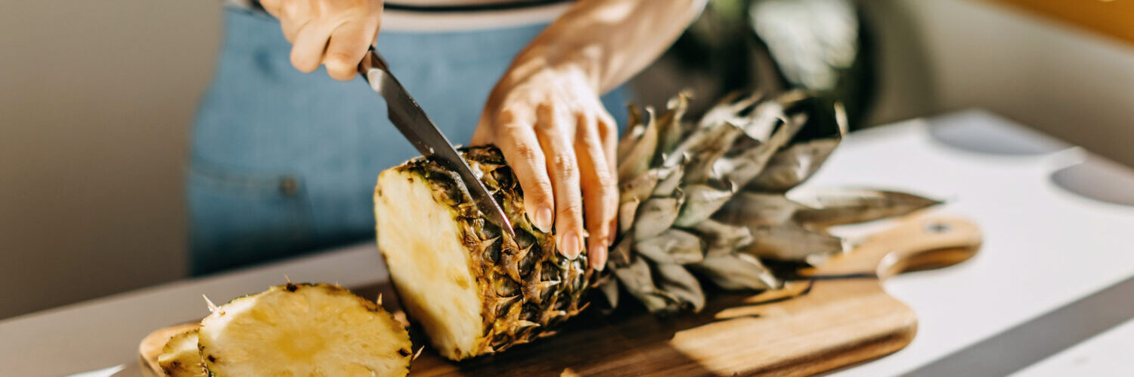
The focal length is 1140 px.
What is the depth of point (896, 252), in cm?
90.1
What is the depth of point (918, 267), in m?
0.917
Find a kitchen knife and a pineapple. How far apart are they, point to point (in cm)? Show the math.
Kitchen knife: at (426, 133), depth ≈ 72.9 cm
Pineapple: at (660, 222), depth ≈ 76.7 cm
Gap across the image ≈ 16.4 cm
Depth gap = 76.7 - 72.9 = 3.8 cm
Total distance = √(gap across the image² + depth gap²) = √(16.4² + 3.8²) = 16.8 cm
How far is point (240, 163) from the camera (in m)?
0.949
